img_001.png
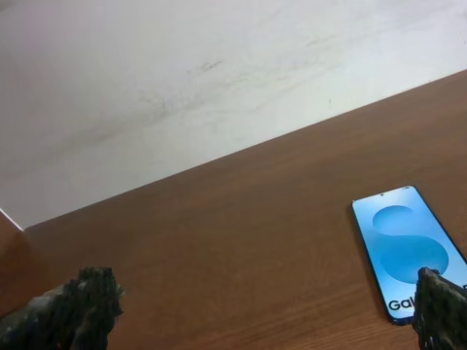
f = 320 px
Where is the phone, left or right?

Right.

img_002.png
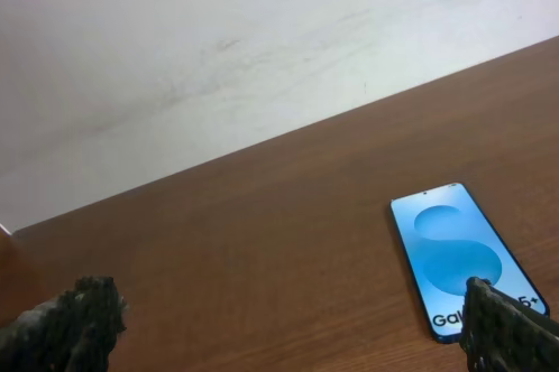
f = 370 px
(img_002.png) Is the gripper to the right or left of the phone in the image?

Left.

